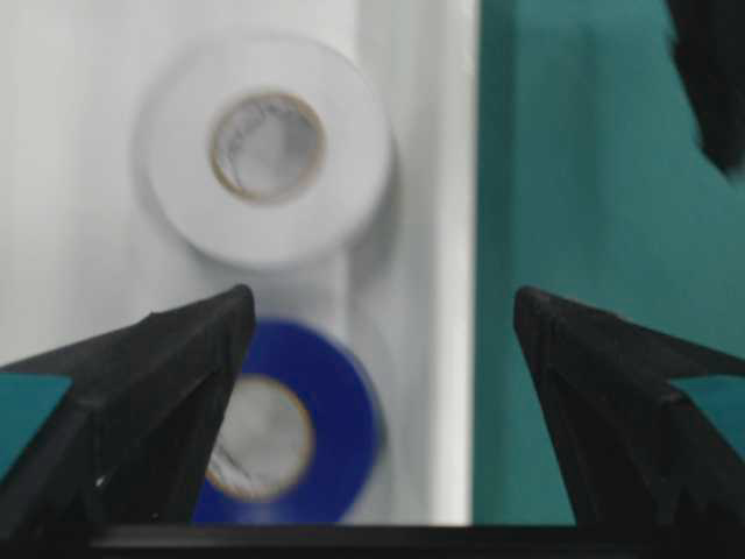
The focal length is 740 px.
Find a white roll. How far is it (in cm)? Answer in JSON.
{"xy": [265, 144], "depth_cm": 24.3}
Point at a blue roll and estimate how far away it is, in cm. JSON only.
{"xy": [285, 425], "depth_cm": 23.8}
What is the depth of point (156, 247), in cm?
25.3
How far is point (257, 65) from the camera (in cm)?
23.3
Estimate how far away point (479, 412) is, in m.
0.234
